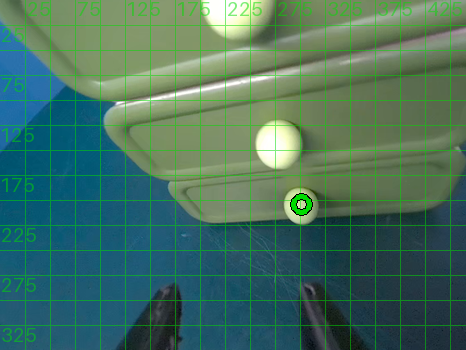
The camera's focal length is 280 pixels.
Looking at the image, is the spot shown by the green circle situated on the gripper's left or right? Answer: Right.
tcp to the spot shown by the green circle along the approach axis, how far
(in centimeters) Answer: 8.9 centimetres.
